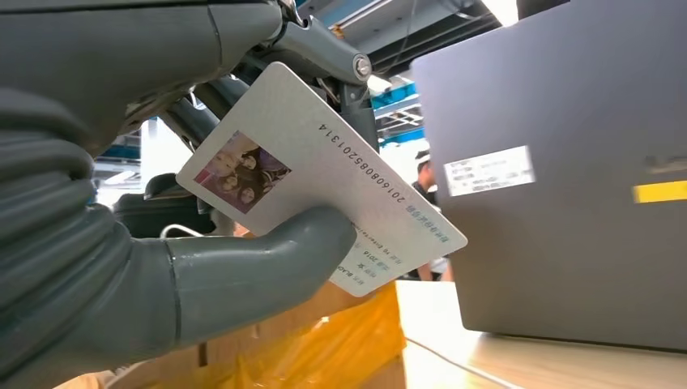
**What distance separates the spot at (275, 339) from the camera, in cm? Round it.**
Depth: 15 cm.

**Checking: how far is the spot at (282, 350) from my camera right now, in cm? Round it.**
15 cm from the camera.

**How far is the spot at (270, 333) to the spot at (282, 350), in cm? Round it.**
My estimate is 1 cm.

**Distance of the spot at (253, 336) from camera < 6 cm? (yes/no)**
No

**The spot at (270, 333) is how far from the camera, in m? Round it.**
Roughly 0.14 m.

